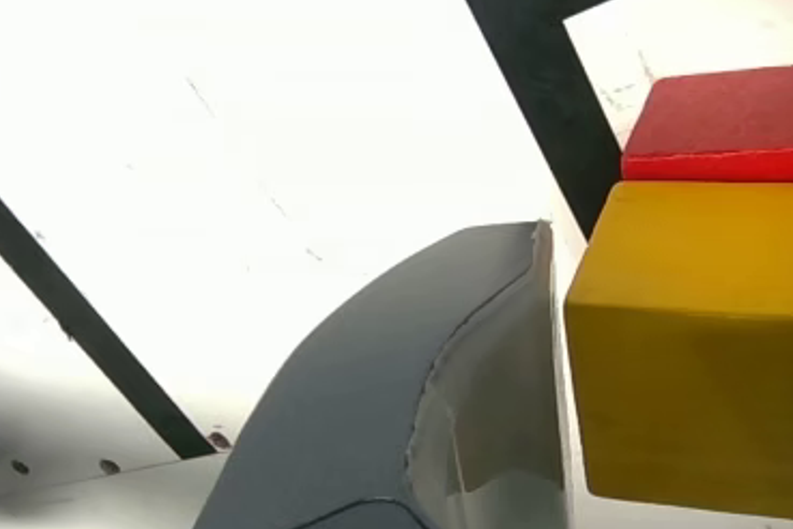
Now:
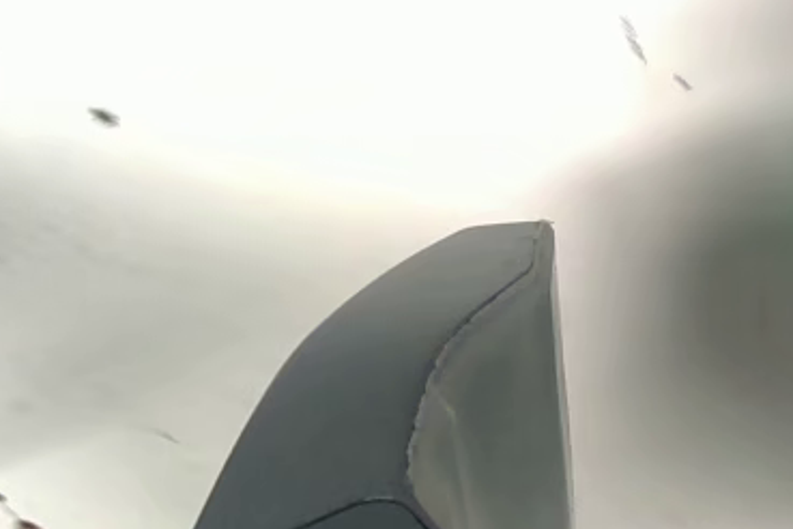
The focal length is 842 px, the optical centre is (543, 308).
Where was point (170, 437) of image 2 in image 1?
out of view
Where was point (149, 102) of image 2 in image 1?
hidden
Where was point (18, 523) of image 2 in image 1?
out of view
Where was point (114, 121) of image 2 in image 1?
hidden
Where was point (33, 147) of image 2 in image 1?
hidden
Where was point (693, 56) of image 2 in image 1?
out of view
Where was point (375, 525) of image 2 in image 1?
on the gripper
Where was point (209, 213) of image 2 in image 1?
out of view
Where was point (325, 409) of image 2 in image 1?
on the gripper
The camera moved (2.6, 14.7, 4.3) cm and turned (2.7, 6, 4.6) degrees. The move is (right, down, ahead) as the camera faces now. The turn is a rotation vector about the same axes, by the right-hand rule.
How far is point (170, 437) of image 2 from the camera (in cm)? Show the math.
In image 1: out of view, so can't triangulate
Depth by eye: about 31.8 cm
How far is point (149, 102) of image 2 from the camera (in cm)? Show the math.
In image 1: hidden, so can't triangulate
Depth by eye: about 24.0 cm
